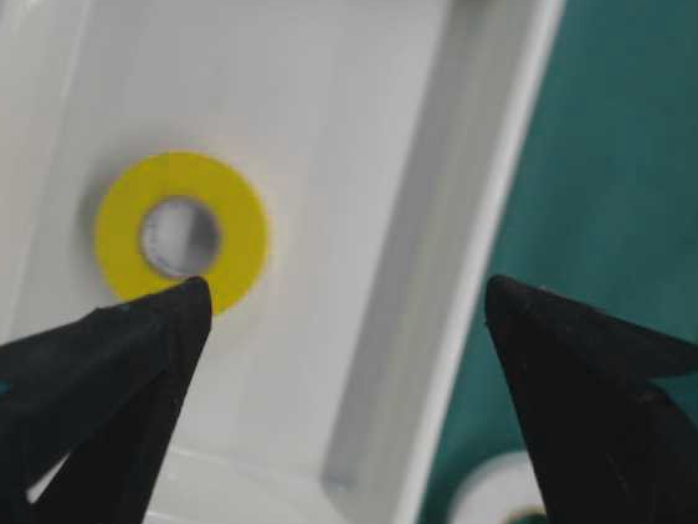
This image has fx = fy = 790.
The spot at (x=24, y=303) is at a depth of 36.0 cm.
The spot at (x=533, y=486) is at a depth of 34.7 cm.
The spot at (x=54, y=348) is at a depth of 11.6 cm.
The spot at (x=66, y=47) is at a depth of 35.0 cm.
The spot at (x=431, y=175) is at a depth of 35.9 cm.
